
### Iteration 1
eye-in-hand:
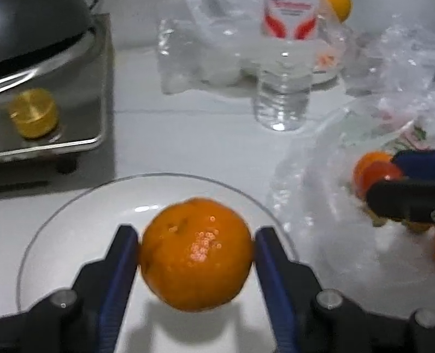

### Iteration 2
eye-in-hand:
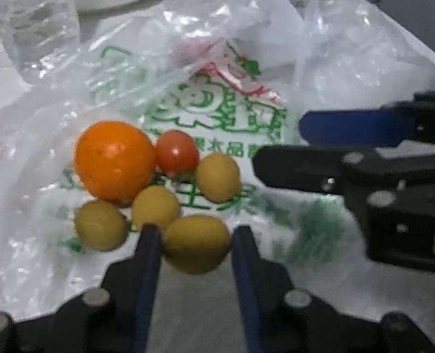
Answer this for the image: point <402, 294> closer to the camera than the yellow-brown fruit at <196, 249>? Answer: Nope.
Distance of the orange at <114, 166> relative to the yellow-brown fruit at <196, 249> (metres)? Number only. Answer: 0.064
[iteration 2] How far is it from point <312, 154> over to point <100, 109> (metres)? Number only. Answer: 0.137
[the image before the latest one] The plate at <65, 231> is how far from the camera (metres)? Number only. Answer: 0.223
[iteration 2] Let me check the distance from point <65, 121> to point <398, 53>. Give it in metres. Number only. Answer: 0.238
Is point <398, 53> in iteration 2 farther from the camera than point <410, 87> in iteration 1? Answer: Nope.
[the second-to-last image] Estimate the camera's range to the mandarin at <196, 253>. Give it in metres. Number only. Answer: 0.110
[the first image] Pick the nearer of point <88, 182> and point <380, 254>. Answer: point <380, 254>
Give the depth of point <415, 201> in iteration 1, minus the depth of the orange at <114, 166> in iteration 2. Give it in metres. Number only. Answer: -0.032
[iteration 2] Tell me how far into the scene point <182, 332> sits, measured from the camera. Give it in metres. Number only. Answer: 0.143
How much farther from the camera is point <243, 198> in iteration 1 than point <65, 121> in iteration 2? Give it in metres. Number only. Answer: 0.061
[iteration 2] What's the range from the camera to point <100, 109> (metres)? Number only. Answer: 0.200
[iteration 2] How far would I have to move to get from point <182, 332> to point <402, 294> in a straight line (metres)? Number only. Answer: 0.117
